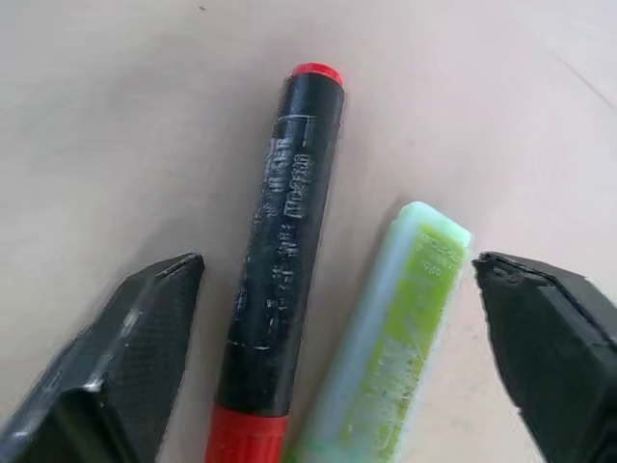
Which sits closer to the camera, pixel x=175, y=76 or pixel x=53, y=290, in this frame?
Pixel x=53, y=290, I think.
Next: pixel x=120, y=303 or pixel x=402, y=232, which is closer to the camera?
Pixel x=120, y=303 is the nearer one.
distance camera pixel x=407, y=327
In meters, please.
Pixel x=407, y=327 sits about 0.106 m away.
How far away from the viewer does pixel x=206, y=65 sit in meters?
0.114 m.
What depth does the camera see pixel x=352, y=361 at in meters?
Pixel x=352, y=361 sits about 0.102 m away.
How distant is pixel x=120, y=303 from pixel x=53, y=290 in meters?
It comes to 0.032 m.
